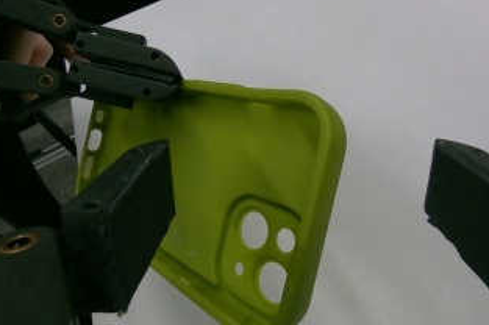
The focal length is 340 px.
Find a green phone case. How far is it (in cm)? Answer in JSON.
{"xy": [256, 139], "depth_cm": 11.9}
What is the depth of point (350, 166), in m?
0.246
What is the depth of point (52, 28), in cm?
12.6
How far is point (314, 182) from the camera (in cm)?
9.6
